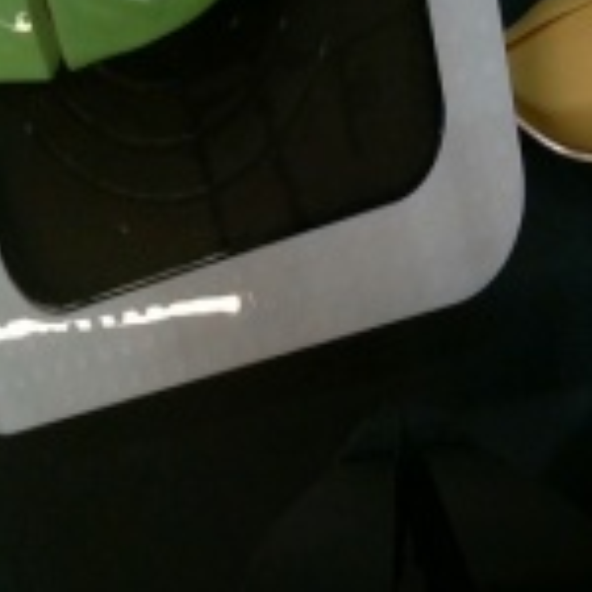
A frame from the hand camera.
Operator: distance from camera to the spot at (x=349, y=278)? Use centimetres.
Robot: about 16 centimetres
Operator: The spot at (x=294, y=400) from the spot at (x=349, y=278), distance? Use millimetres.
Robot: about 36 millimetres
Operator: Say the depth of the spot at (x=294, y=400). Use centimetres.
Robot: about 18 centimetres
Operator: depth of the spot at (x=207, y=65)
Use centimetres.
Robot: about 16 centimetres
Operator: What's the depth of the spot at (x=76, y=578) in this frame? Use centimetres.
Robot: about 21 centimetres
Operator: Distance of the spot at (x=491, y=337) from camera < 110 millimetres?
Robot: no
